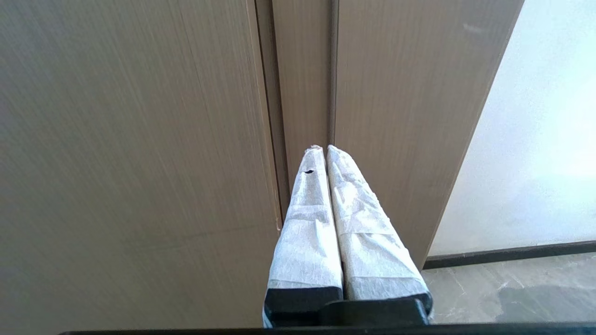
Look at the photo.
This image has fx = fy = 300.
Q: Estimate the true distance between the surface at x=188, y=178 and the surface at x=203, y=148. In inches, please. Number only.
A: 2
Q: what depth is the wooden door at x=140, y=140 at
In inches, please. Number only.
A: 12
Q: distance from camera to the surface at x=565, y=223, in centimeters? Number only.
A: 80
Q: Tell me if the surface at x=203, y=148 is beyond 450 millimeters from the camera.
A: no
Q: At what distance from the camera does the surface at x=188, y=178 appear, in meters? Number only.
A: 0.33
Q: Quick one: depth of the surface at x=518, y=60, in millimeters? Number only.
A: 501
